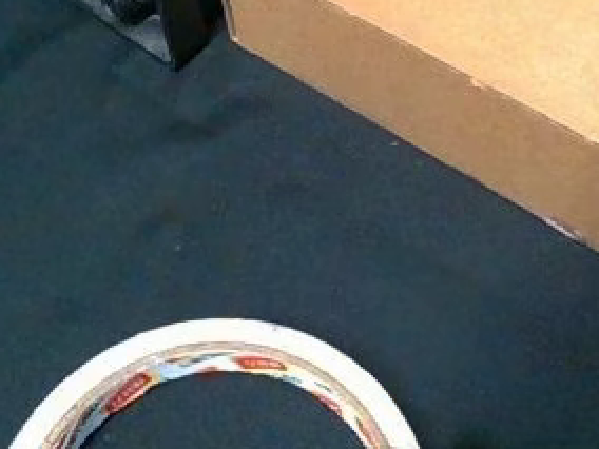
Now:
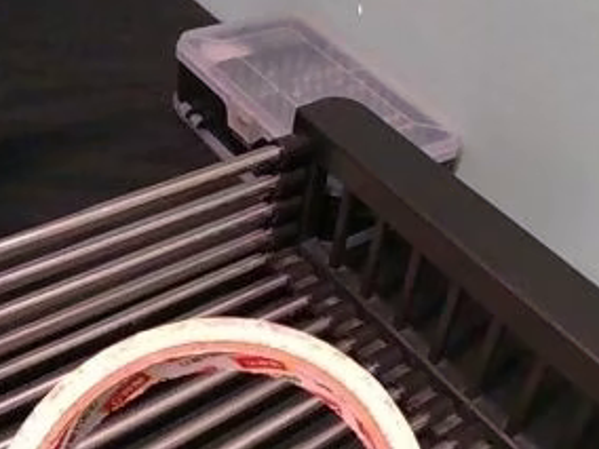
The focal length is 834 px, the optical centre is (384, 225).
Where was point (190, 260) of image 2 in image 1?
out of view
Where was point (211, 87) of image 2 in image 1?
out of view
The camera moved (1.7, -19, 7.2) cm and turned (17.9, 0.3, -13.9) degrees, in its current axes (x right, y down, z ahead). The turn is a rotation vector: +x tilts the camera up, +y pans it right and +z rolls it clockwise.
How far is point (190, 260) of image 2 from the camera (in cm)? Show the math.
Same point in image 1: out of view, so can't triangulate
Depth by eye: about 37.0 cm
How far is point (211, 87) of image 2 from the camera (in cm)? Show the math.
Same point in image 1: out of view, so can't triangulate
Depth by eye: about 46.4 cm
